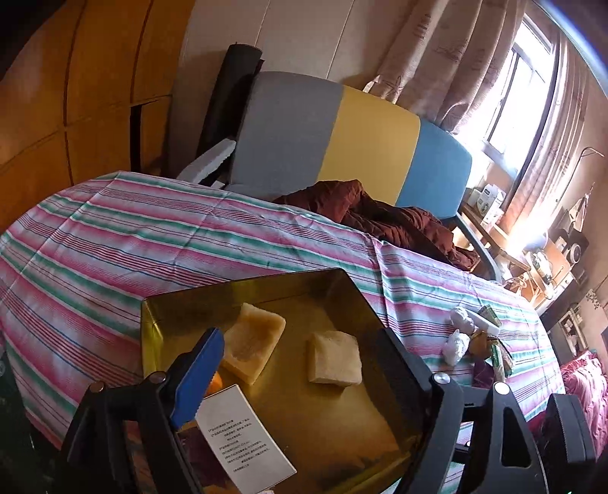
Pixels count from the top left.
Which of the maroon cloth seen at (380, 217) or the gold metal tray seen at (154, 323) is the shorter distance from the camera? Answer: the gold metal tray
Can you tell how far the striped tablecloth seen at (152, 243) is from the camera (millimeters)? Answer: around 348 millimeters
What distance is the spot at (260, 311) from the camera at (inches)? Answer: around 9.9 inches
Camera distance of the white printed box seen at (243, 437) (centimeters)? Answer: around 15.1 centimeters
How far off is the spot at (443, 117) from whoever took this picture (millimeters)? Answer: around 840 millimeters
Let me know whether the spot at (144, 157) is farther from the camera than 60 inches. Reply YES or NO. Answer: NO
